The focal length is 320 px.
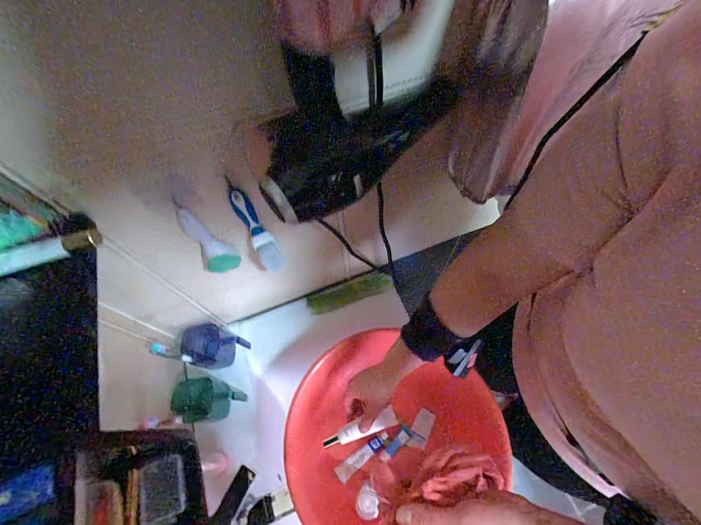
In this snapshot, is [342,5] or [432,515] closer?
[342,5]

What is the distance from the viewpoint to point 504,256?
15.37 inches

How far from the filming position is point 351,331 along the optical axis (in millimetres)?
797

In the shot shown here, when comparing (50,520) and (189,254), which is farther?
(189,254)

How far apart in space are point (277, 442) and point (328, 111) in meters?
0.665

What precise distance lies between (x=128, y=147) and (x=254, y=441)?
1.948 feet

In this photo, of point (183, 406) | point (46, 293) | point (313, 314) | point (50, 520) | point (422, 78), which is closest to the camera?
point (50, 520)

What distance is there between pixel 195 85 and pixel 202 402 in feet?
1.874

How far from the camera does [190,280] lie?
559mm

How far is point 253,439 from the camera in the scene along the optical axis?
0.659 meters

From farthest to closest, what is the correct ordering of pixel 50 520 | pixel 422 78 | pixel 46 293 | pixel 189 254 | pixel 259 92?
pixel 189 254 > pixel 422 78 > pixel 46 293 > pixel 259 92 > pixel 50 520

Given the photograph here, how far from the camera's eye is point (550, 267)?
12.73 inches

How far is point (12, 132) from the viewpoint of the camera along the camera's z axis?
27.2 centimetres

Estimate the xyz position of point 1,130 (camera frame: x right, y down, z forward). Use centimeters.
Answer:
(-29.4, -11.2, 26.8)

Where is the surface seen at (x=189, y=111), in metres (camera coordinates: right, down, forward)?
(-0.148, -0.140, 0.294)

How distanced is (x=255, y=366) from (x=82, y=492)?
39.7 cm

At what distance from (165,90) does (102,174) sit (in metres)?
0.129

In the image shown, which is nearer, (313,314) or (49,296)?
(49,296)

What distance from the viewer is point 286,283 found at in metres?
0.724

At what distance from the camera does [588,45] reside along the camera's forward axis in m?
0.280

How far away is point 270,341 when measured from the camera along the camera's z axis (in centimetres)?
74.5

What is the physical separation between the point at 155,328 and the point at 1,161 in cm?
41.3

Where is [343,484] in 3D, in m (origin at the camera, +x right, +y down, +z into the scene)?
(-0.014, 0.411, 0.587)
